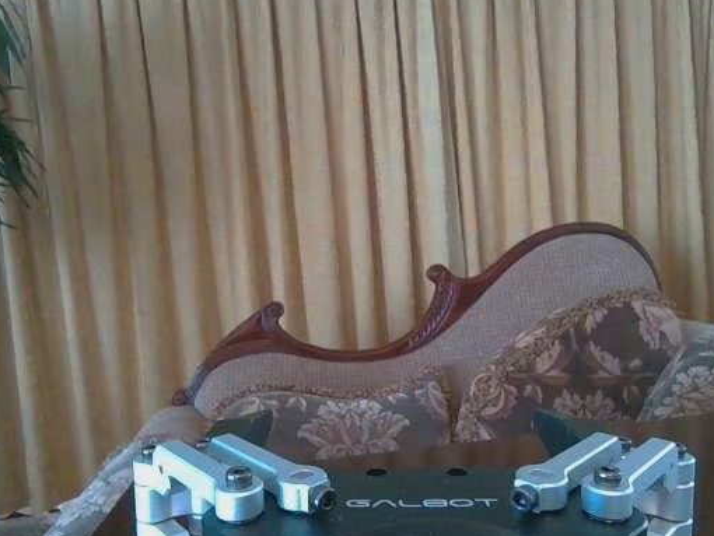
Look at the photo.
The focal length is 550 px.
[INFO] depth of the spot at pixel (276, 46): 7.5 feet
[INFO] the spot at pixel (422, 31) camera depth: 7.6 feet
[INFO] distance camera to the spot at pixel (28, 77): 7.2 feet
